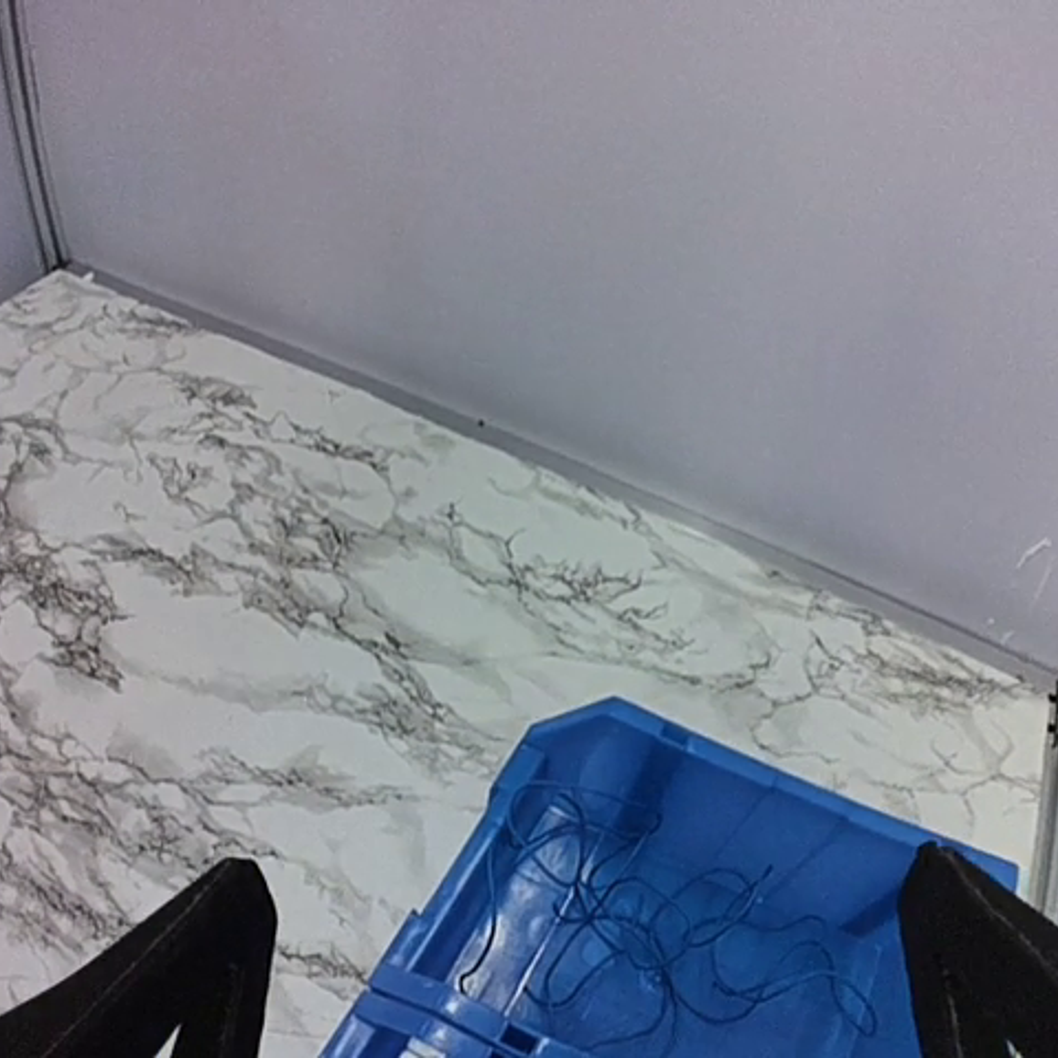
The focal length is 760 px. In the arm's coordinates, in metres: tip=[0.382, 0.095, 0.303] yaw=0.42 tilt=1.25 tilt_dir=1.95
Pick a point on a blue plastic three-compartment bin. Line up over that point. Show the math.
Blue plastic three-compartment bin: at (653, 893)
Spot straight below the gripper: (519, 1039)
Offset right in the image ~ 0.072 m
Offset up in the image ~ 0.090 m
Image right, in the arm's axes = (cos(yaw), sin(yaw)) = (cos(0.42), sin(0.42)) = (0.913, 0.408)
Image up, in the arm's axes = (-sin(yaw), cos(yaw)) = (-0.408, 0.913)
Move = offset right * image right + offset up * image up = 0.072 * (0.913, 0.408) + 0.090 * (-0.408, 0.913) = (0.029, 0.112) m
New position = tip + move = (0.382, 0.095) + (0.029, 0.112) = (0.411, 0.207) m
Length of the move = sqrt(0.029**2 + 0.112**2) = 0.116 m
Already lined up (within 0.02 m)? 0.116 >= 0.02, so no
